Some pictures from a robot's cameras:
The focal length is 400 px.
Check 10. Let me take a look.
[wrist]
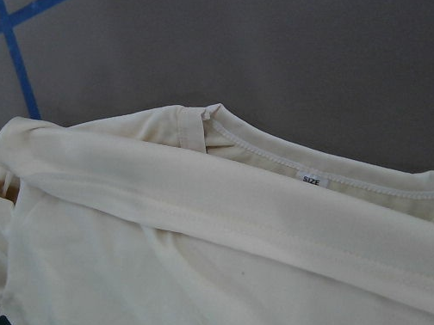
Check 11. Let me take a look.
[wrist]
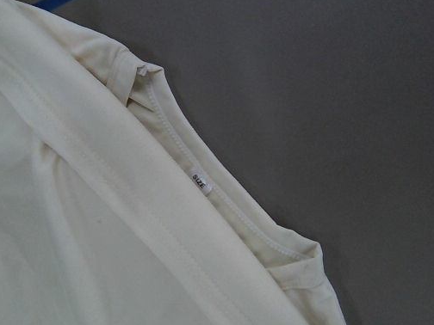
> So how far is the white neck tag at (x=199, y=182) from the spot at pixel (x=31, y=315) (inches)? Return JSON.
{"result_in": 7.3}
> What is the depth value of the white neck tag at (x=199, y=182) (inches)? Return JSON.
{"result_in": 10.1}
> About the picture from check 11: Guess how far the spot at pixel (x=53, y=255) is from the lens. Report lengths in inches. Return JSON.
{"result_in": 11.6}
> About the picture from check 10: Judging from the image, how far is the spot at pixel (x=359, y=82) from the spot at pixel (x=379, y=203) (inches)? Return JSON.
{"result_in": 2.9}
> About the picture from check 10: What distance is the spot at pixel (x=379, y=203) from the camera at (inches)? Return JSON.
{"result_in": 9.6}
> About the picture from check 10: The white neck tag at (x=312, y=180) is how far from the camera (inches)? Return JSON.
{"result_in": 9.9}
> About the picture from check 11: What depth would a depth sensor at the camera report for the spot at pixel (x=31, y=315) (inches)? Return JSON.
{"result_in": 12.4}
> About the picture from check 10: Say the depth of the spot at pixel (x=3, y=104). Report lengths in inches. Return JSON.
{"result_in": 12.5}
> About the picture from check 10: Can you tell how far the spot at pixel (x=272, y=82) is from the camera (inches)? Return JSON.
{"result_in": 10.0}
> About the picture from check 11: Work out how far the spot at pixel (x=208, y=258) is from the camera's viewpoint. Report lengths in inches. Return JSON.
{"result_in": 9.9}
